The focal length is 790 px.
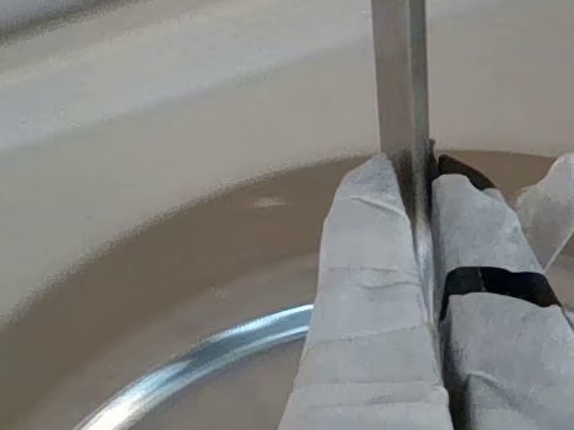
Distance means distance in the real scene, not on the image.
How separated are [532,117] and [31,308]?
0.481ft

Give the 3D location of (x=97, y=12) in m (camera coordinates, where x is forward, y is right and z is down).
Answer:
(0.230, -0.053, -0.057)

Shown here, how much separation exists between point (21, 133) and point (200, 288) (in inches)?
3.18

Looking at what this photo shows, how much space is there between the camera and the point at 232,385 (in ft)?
0.66

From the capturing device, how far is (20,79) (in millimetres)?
233

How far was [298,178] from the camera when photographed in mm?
221

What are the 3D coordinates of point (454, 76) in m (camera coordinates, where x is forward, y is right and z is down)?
(0.226, 0.049, -0.040)

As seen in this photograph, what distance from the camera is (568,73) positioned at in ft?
0.72

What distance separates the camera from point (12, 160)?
248 millimetres

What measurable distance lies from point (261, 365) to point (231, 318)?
14mm

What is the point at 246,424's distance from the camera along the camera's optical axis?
0.20m

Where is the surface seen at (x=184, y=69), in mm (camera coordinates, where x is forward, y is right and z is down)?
(238, -30, -43)

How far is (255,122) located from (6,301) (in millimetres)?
85

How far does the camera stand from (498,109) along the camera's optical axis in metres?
0.22

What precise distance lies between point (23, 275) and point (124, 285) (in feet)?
0.10

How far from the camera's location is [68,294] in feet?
0.72

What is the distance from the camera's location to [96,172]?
23.9 centimetres
